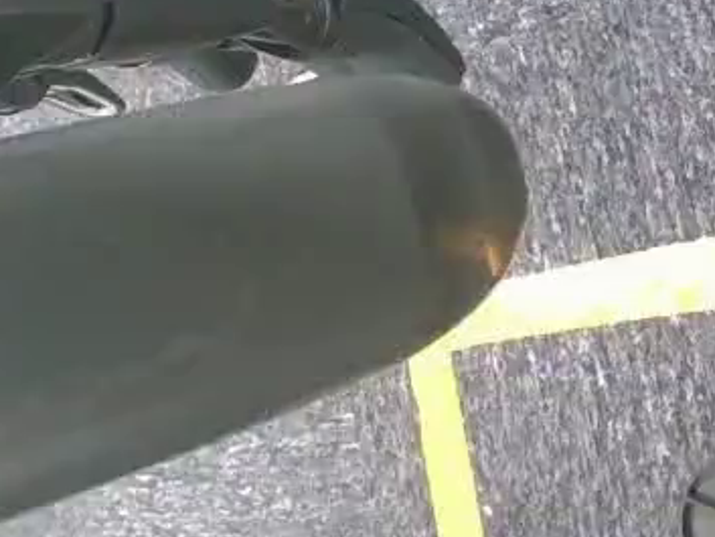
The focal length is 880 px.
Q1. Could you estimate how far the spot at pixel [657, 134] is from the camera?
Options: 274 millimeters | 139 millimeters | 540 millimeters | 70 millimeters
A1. 540 millimeters

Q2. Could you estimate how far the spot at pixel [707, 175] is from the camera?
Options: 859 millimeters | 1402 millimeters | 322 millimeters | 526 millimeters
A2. 526 millimeters

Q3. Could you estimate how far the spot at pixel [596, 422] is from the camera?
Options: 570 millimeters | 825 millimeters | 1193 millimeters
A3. 570 millimeters

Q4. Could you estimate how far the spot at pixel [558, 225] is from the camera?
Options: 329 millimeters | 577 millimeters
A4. 577 millimeters

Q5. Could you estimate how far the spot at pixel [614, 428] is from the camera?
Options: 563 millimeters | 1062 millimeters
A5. 563 millimeters

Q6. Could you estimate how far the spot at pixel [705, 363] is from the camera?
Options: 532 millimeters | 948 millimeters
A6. 532 millimeters

